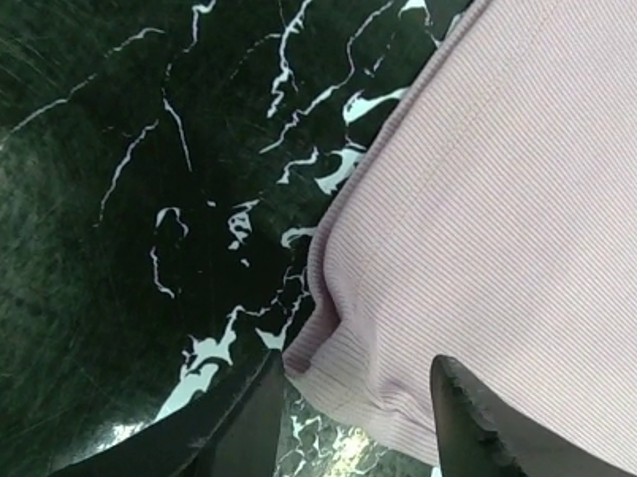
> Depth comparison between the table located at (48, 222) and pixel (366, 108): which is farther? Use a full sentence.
Depth comparison of the table located at (48, 222) and pixel (366, 108): the farther is pixel (366, 108).
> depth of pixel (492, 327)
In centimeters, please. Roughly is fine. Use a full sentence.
From the lens, pixel (492, 327) is about 19 cm away.
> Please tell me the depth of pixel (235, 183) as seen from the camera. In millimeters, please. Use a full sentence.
The z-distance from the camera to pixel (235, 183) is 161 mm.
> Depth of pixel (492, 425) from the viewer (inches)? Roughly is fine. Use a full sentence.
The camera is separated from pixel (492, 425) by 4 in.
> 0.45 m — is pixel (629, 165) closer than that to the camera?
yes
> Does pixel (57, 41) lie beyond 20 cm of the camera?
no
